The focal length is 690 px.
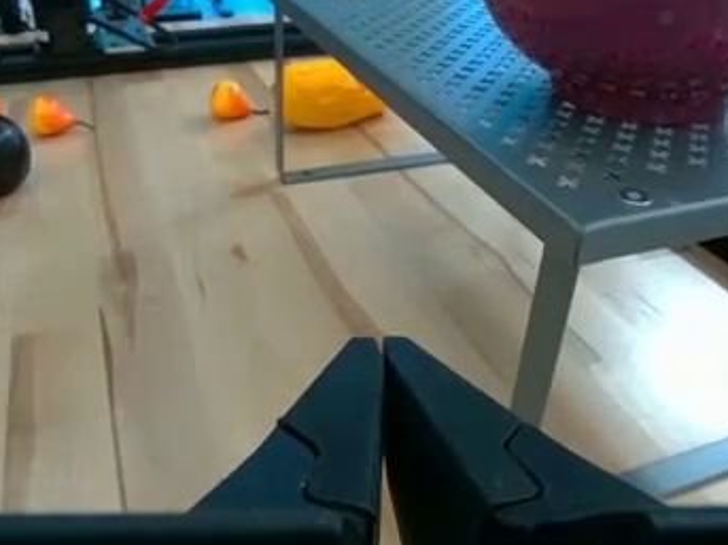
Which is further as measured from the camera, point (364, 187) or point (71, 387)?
point (364, 187)

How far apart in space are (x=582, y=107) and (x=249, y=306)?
0.199m

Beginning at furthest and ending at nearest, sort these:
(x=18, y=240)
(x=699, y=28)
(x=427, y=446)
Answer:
(x=18, y=240) > (x=699, y=28) > (x=427, y=446)

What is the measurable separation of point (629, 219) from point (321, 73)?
413mm

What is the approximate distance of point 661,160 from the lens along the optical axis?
0.218 meters

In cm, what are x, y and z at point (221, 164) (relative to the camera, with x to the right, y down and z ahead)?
(-10.7, -8.1, 51.3)

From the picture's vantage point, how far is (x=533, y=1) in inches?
8.46

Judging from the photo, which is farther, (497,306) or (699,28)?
(497,306)

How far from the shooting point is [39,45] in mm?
669

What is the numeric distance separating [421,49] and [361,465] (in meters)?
0.274

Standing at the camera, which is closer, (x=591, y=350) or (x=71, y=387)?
(x=71, y=387)

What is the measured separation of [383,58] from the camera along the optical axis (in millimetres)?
299

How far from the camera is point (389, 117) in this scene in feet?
1.966

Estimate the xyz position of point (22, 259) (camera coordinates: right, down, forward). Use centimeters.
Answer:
(-20.2, -0.8, 39.9)

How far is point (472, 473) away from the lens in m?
0.065

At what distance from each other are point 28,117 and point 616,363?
1.670 ft

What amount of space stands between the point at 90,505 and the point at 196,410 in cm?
6.1

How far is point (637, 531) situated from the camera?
1.47 inches

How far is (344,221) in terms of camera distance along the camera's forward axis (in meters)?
0.450

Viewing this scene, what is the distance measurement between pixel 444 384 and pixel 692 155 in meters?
0.171

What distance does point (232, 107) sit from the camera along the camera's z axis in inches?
22.84

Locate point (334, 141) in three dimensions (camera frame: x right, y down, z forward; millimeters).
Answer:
(-25, -106, 556)

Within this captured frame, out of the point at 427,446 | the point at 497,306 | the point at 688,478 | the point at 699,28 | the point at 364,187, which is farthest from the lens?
the point at 364,187
